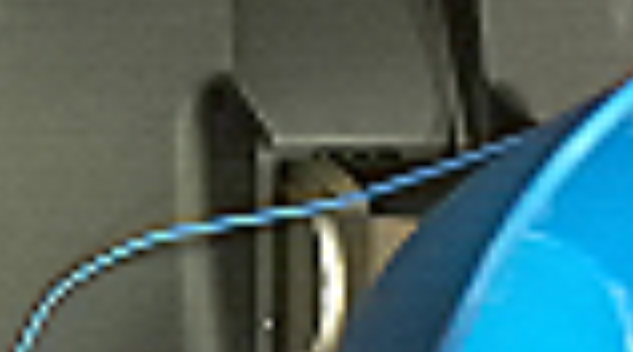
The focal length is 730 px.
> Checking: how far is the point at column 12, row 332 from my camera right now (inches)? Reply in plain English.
From the lens, the point at column 12, row 332 is about 13.9 in away.
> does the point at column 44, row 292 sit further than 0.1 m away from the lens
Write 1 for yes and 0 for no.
1
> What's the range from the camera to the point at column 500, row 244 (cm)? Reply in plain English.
The point at column 500, row 244 lies at roughly 11.5 cm from the camera.
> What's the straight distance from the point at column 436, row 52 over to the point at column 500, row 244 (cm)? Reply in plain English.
The point at column 436, row 52 and the point at column 500, row 244 are 46.8 cm apart.
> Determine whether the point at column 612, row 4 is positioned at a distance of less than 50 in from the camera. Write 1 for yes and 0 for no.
1
